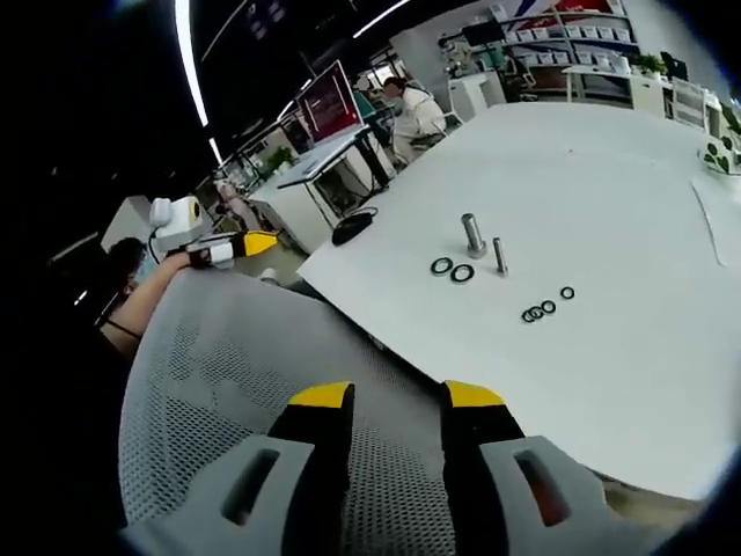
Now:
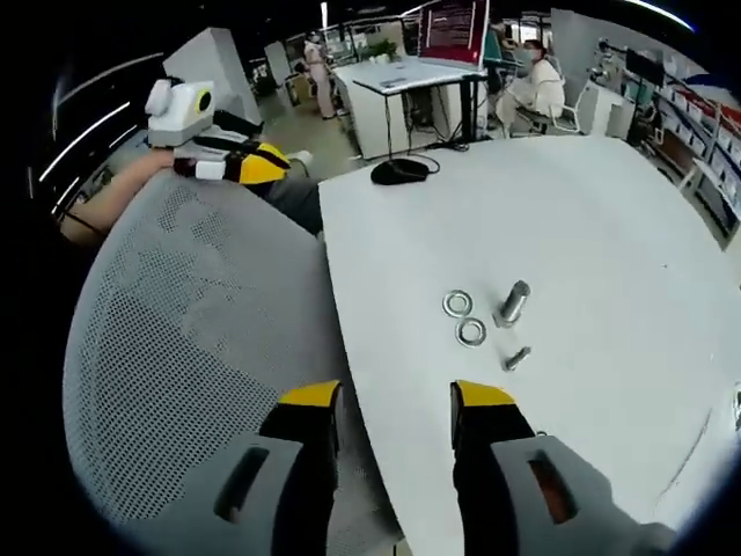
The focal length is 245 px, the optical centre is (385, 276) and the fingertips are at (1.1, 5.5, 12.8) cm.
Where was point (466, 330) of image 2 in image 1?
[458, 275]
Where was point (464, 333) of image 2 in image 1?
[457, 277]
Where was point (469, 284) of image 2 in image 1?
[441, 251]
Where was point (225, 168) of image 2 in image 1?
[232, 248]
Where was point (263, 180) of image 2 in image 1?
[266, 248]
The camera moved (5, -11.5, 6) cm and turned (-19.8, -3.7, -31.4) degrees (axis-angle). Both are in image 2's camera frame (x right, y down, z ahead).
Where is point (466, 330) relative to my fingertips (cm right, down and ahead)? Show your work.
In image 1: (458, 275)
Lens distortion: small
Without the rotation = (458, 275) rotated by (19.8, 3.7, 31.4) degrees = (490, 237)
Shift in y = 237 - 330 = -93 px
Pixels from centre = 237 - 276 = -39 px
Depth = (focal length · move down - pixels from centre · move ahead) / shift = (245 · (-11.5) - (-39) · 6) / (-93) = (-2817.5 - (-234)) / (-93) = -2583.5 / (-93) = 27.8 cm
Right of the camera ≈ 9.6 cm
Down from the camera ≈ 6.5 cm
Offset = (right, down, depth) - fingertips = (9.6, 6.5, 27.8) - (1.1, 5.5, 12.8) = (8.5, 1.0, 15.0) cm
If I closed now, would that point be between the fingertips? no
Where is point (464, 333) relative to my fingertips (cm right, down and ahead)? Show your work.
In image 1: (457, 277)
Lens distortion: small
Without the rotation = (457, 277) rotated by (19.8, 3.7, 31.4) degrees = (488, 238)
Shift in y = 238 - 333 = -95 px
Pixels from centre = 238 - 276 = -38 px
Depth = (focal length · move down - pixels from centre · move ahead) / shift = (245 · (-11.5) - (-38) · 6) / (-95) = (-2817.5 - (-228)) / (-95) = -2589.5 / (-95) = 27.3 cm
Right of the camera ≈ 9.3 cm
Down from the camera ≈ 6.7 cm
Offset = (right, down, depth) - fingertips = (9.3, 6.7, 27.3) - (1.1, 5.5, 12.8) = (8.2, 1.2, 14.5) cm
If I closed now, would that point be between the fingertips? no
